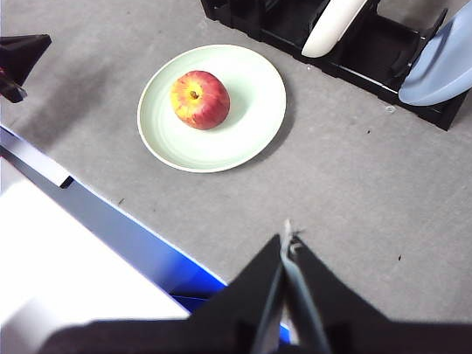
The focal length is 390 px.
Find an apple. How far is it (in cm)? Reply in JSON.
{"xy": [201, 100], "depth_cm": 47.8}
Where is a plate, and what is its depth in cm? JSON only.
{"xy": [256, 110], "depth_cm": 54.1}
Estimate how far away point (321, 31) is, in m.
0.430
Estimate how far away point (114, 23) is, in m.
0.632
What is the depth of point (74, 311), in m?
0.453
